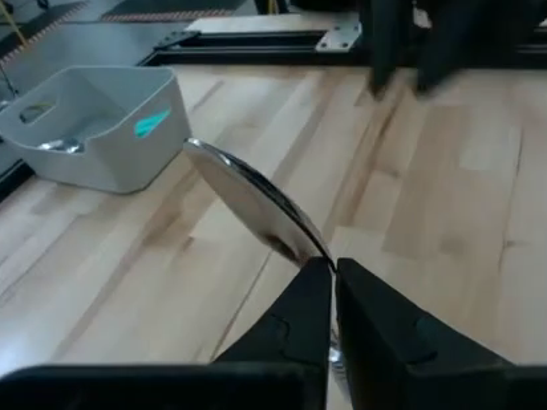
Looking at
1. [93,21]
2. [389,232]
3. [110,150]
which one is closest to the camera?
[389,232]

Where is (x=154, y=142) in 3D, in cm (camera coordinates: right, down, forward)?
(-12.8, -6.8, 47.2)

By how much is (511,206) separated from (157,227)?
1.054ft

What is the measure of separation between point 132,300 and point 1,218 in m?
0.24

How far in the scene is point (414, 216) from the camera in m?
0.36

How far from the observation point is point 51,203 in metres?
0.50

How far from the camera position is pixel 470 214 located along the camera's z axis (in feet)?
1.14

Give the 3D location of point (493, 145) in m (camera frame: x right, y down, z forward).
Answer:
(0.211, -0.057, 0.401)

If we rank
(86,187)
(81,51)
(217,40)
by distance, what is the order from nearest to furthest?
(86,187) → (217,40) → (81,51)

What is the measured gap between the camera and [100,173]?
0.46 metres

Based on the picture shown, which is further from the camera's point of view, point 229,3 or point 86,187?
point 229,3

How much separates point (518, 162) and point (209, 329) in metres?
0.31

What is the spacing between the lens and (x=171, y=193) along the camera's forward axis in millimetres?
461

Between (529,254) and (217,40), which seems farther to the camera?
(217,40)

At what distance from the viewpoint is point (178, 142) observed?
507 millimetres

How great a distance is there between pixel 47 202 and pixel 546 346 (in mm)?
500

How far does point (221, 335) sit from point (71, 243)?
0.683ft

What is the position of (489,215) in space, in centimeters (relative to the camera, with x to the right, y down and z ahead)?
(17.7, 0.9, 34.4)

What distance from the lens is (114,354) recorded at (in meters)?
0.33

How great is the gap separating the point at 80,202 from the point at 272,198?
0.43m

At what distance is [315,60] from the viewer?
59.1 cm

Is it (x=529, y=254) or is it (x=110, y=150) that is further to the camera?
(x=110, y=150)

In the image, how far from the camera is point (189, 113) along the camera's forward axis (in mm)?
577
